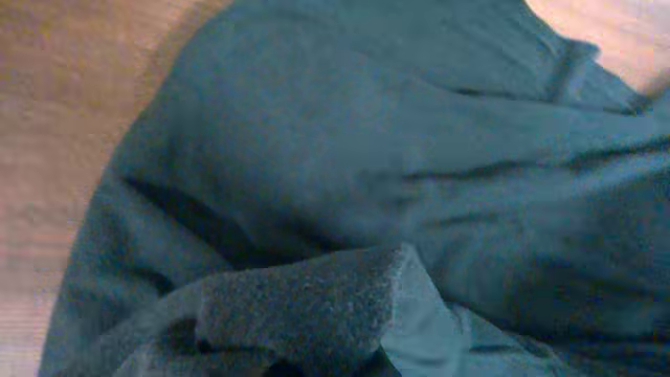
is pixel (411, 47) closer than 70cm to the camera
Yes

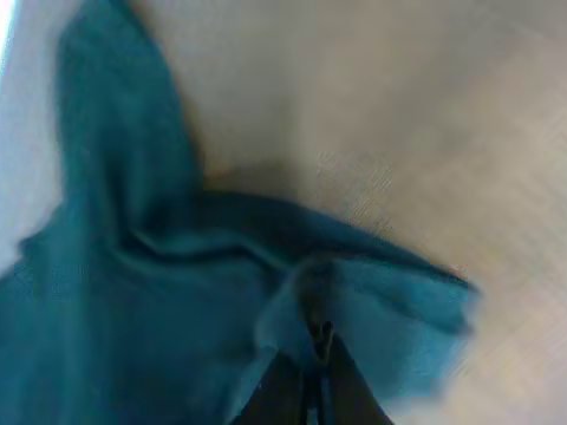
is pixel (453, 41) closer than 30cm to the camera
Yes

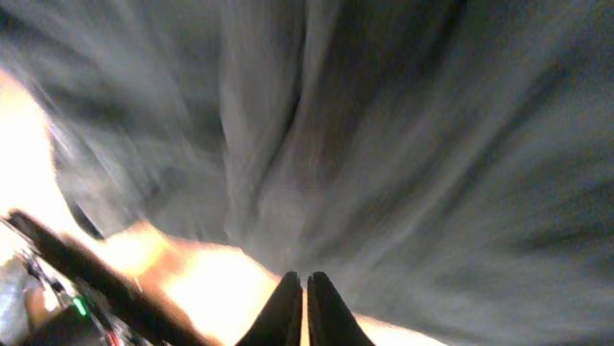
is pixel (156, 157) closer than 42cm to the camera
Yes

